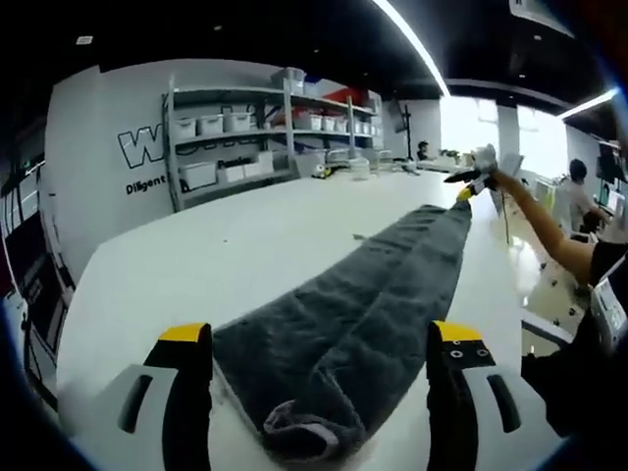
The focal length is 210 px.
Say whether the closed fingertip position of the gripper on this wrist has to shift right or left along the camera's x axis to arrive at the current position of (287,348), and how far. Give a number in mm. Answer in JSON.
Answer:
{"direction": "left", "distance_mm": 29}

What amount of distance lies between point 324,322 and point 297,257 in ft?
0.56

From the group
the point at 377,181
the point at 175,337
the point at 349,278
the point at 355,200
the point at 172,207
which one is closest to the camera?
the point at 175,337

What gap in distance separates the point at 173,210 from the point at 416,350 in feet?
8.92

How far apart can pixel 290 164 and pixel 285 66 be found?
80.57 inches

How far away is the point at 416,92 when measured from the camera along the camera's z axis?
4374 millimetres

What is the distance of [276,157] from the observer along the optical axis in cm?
277.4

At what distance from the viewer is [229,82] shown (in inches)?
85.60

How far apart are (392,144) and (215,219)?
18.266 ft

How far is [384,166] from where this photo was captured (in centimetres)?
133.9

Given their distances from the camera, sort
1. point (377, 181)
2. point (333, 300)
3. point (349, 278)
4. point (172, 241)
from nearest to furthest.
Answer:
point (333, 300), point (349, 278), point (172, 241), point (377, 181)

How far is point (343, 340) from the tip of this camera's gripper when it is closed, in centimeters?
7.4

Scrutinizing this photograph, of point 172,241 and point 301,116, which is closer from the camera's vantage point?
point 172,241

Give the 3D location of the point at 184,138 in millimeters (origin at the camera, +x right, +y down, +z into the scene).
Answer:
(-1327, -960, 1602)

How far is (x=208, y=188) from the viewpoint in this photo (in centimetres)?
197.4

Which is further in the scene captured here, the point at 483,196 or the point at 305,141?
the point at 305,141

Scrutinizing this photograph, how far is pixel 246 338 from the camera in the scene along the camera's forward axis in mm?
198

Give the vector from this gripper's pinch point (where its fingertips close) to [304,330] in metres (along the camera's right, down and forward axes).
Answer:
(-0.012, 0.055, 0.090)

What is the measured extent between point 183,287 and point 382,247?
1.222 ft

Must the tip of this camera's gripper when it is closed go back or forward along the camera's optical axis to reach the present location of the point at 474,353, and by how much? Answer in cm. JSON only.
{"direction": "back", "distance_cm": 6.0}

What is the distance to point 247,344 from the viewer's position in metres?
0.19

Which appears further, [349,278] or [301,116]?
[301,116]

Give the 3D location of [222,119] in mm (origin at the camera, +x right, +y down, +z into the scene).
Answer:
(-1065, -1290, 1879)

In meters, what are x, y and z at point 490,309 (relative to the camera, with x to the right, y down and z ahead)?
(0.234, 0.101, 0.197)

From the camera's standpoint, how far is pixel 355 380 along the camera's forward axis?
127 mm

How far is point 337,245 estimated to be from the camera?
41.4 cm

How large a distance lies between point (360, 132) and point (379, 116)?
4.231 feet
